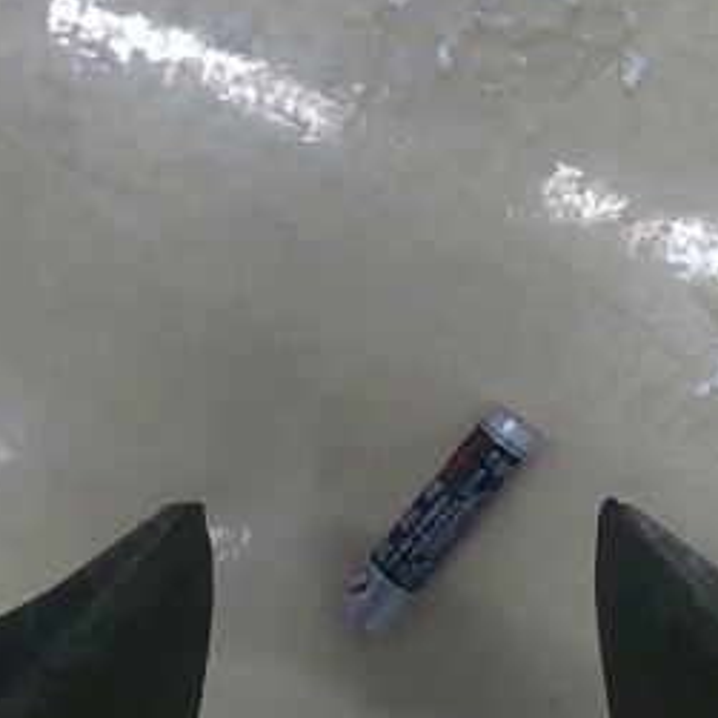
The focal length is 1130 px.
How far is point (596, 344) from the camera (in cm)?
18.5
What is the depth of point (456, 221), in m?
0.18
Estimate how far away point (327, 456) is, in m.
0.19
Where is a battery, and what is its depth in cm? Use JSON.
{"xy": [499, 441], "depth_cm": 18.5}
